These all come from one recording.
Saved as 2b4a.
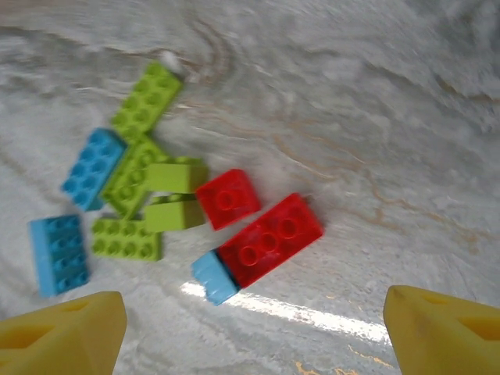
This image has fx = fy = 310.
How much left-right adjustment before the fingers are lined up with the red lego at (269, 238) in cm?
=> right by 1.1
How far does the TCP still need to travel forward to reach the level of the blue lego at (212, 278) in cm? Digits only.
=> 8.3
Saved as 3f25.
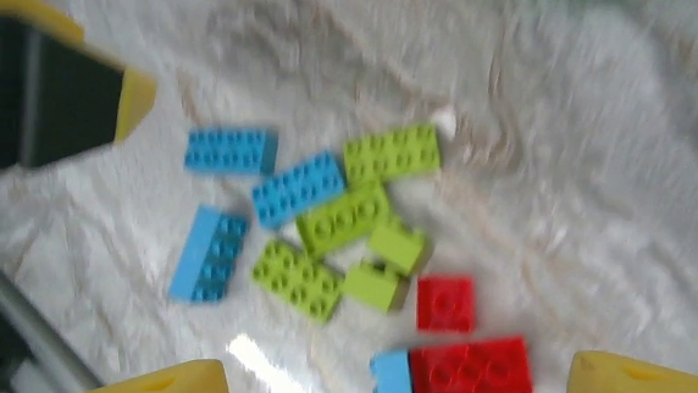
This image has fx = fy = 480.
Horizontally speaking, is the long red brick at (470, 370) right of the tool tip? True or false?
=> true
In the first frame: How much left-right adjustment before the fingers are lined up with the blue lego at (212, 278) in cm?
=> left by 2.5
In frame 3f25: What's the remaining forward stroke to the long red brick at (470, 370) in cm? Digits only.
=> 12.9
